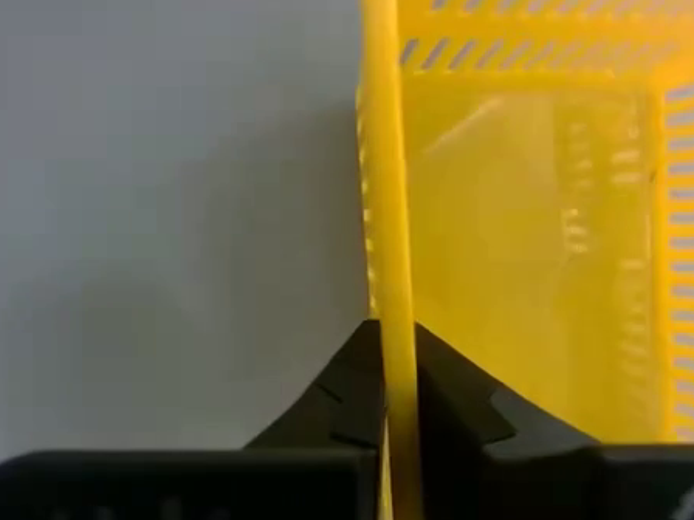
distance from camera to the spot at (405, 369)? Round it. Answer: 0.08 metres
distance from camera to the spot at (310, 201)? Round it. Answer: 0.14 metres
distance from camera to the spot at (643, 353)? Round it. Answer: 0.17 metres
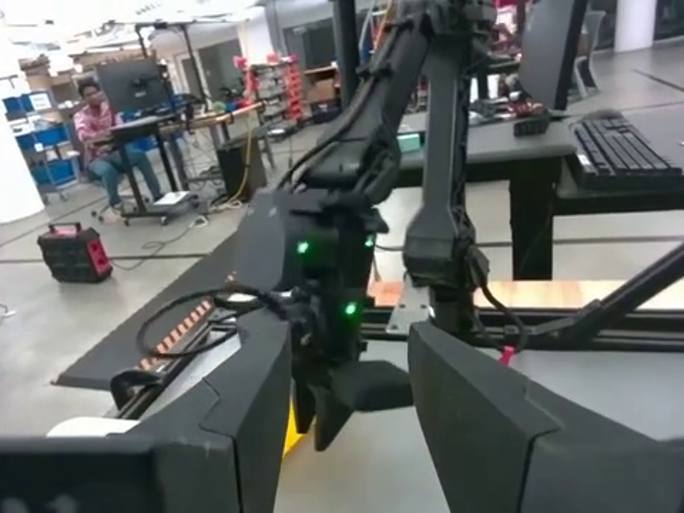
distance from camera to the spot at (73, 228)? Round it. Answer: 3.17 metres
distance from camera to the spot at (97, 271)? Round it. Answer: 3.14 metres
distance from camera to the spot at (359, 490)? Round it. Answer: 0.42 metres
